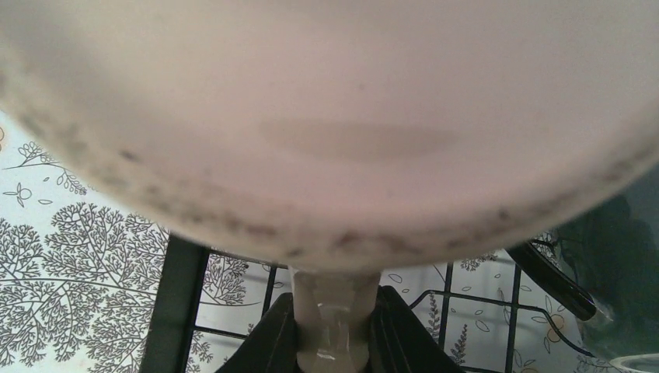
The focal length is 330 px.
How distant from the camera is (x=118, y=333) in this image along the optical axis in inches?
6.78

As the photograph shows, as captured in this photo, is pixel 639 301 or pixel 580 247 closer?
pixel 639 301

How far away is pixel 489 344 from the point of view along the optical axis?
0.637 ft

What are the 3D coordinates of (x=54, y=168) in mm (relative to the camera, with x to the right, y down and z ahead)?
(-149, -11, 178)

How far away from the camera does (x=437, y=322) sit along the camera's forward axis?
0.631 ft

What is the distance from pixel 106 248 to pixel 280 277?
0.309ft

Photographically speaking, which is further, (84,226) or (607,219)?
(84,226)

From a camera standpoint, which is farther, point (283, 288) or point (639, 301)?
point (283, 288)

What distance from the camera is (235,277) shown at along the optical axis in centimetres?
18.2

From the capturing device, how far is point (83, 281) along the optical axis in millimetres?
173

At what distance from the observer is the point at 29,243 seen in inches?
6.78

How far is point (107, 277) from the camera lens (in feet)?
0.573

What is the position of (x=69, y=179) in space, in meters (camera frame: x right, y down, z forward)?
(-0.141, -0.006, 0.178)

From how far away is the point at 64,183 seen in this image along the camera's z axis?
17.8 centimetres

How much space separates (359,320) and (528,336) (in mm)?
173

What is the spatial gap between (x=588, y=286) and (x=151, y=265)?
8.04 inches
